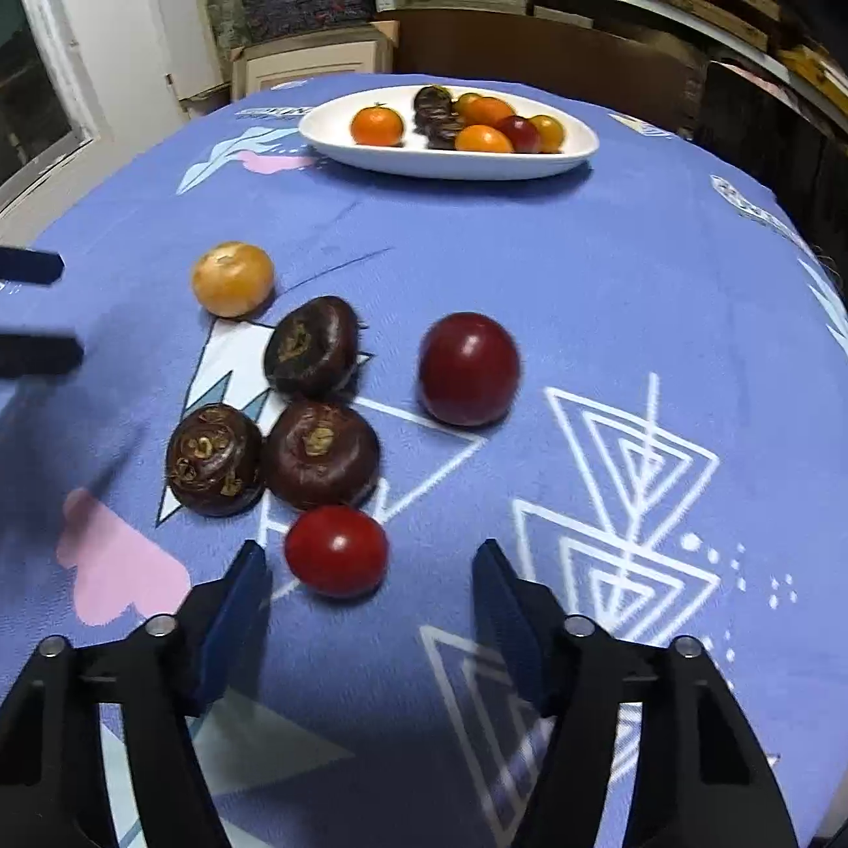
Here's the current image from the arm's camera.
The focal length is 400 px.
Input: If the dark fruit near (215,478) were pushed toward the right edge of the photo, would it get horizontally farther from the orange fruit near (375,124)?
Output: no
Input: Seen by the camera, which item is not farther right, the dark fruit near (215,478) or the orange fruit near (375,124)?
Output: the dark fruit
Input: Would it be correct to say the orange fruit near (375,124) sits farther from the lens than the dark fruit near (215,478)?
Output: yes
